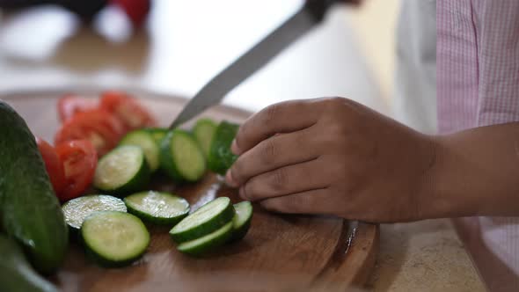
<question>Compute the depth of the spot at pixel 61,231 in camera coordinates.
A. 100.2 centimeters
B. 22.2 centimeters
C. 47.1 centimeters
D. 10.4 centimeters</question>
<answer>C</answer>
<question>Please determine how far apart the spot at pixel 434,226 and the cucumber slice at pixel 114,237 are.
A. 41.6 centimeters
B. 20.4 centimeters</question>
<answer>B</answer>
<question>Farther one, the spot at pixel 59,227 or the spot at pixel 434,226?
A. the spot at pixel 59,227
B. the spot at pixel 434,226</question>
<answer>B</answer>
<question>So how far away from us is the cucumber slice at pixel 114,237 in this picture?
A. 69.4 centimeters
B. 35.2 centimeters
C. 97.5 centimeters
D. 49.4 centimeters</question>
<answer>D</answer>
<question>At what distance from the camera does the spot at pixel 133,223 appear?
A. 50.5 centimeters
B. 19.6 centimeters
C. 31.5 centimeters</question>
<answer>A</answer>
<question>The spot at pixel 133,223 and the spot at pixel 59,227: distance?
A. 4.8 centimeters
B. 2.3 centimeters</question>
<answer>A</answer>
